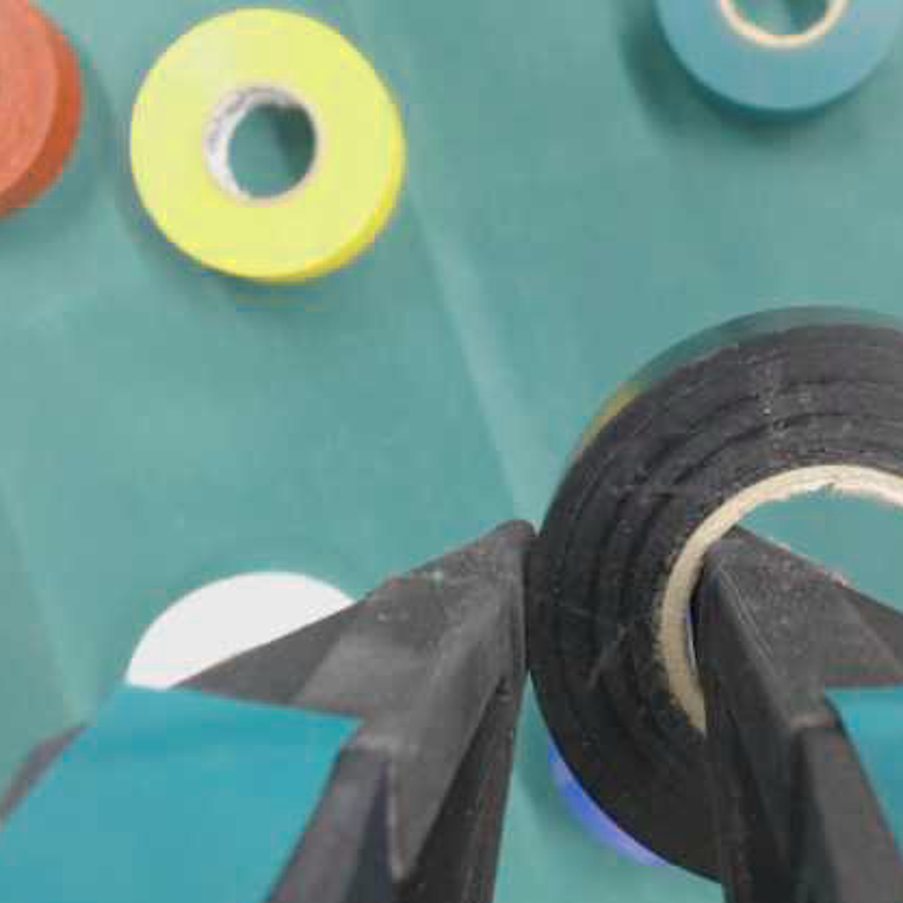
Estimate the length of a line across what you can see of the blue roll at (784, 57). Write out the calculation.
Real size ≈ 5.8 cm
Opposite edges: (678, 57), (884, 57)
Size in the image = 884 − 678 = 206 px
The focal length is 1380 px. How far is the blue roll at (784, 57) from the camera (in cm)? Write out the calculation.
Distance = focal length × real size ÷ size in the image = 1380 × 5.8 ÷ 206 = 38.9 cm
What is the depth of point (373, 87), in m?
0.39
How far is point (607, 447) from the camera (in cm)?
14.6
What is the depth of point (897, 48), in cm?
40.4
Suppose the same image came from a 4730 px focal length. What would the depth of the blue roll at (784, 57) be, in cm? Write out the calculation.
Distance = focal length × real size ÷ size in the image = 4730 × 5.8 ÷ 206 = 133.2 cm
